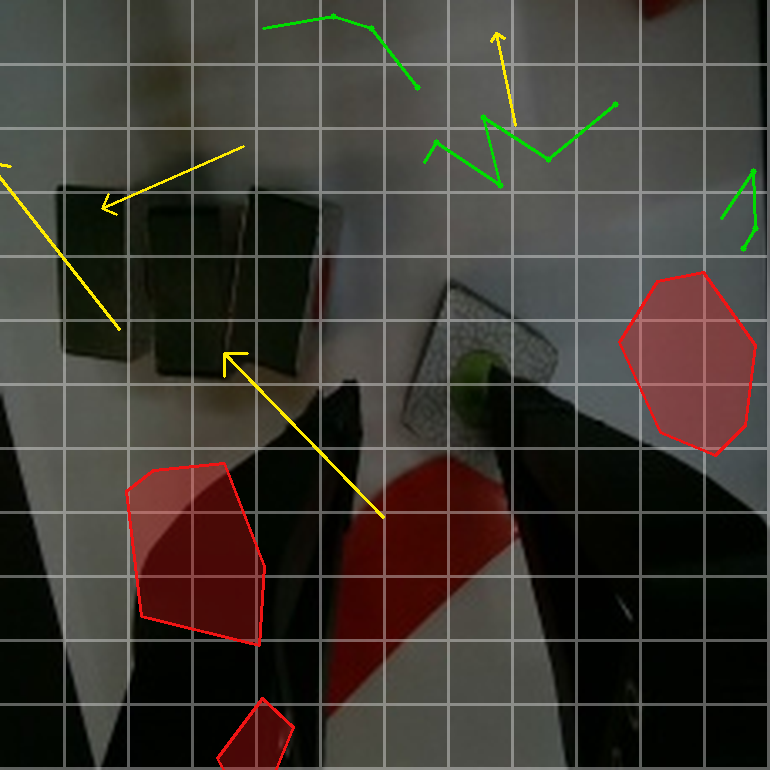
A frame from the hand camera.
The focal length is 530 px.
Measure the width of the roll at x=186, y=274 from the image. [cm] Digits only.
2.4

